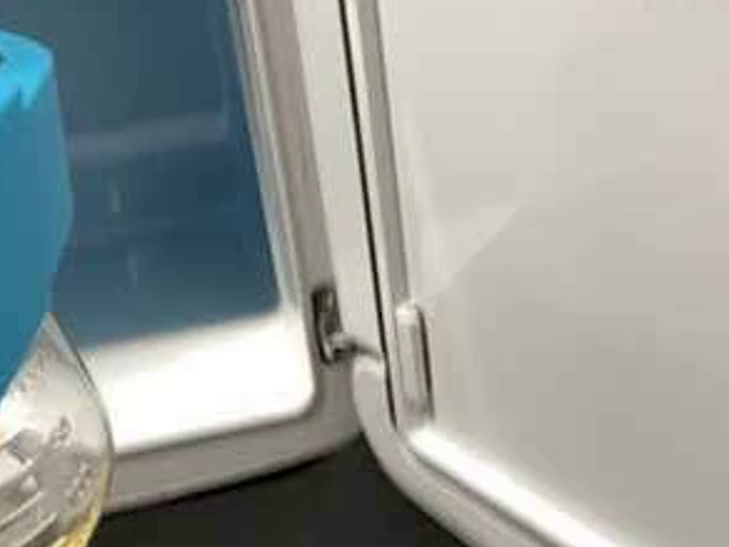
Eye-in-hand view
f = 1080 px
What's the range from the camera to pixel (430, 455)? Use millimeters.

~375 millimeters.

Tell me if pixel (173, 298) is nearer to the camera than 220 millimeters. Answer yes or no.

No.

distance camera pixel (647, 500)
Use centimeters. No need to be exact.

~30 centimeters.

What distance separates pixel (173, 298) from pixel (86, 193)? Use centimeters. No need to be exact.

~10 centimeters.

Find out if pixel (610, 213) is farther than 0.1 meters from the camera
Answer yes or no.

Yes.

